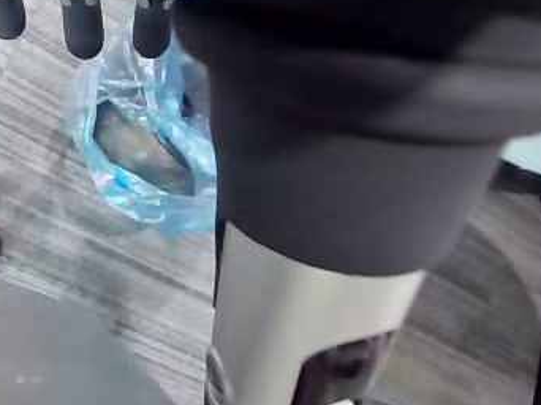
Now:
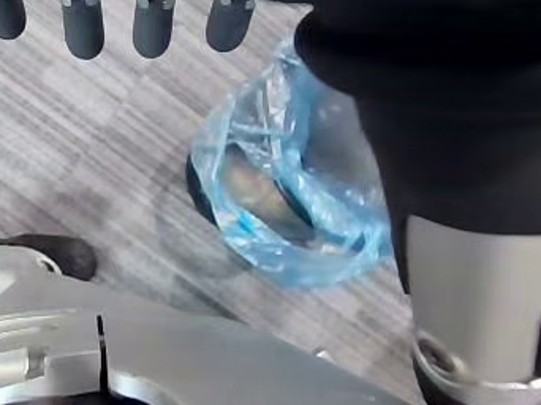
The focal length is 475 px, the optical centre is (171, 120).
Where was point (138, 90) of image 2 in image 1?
[18, 57]
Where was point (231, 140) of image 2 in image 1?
[104, 97]
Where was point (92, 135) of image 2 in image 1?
out of view
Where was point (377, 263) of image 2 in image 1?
hidden
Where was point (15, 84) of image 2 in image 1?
out of view
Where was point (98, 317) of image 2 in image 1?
out of view
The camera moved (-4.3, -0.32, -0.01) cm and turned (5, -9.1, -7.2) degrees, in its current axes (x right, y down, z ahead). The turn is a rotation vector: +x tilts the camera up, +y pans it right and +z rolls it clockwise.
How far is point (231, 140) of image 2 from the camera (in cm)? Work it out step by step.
Same point in image 1: (104, 97)
Lens distortion: small
With the camera's turn undone = (104, 97) rotated by (-5, 9.1, 7.2) degrees = (181, 135)
Parallax in x = 181 - 231 = -50 px
Pixels from centre = 181 - 171 = 10 px
Depth = (focal length * move right - pixels from centre * move ahead) / parallax = (475 * (-4.3) - 10 * (-0.01)) / (-50) = (-2042.5 - (-0.1)) / (-50) = -2042.4 / (-50) = 40.8 cm
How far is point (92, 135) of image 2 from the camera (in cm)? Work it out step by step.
Same point in image 1: out of view, so can't triangulate
Depth ~ 62.5 cm
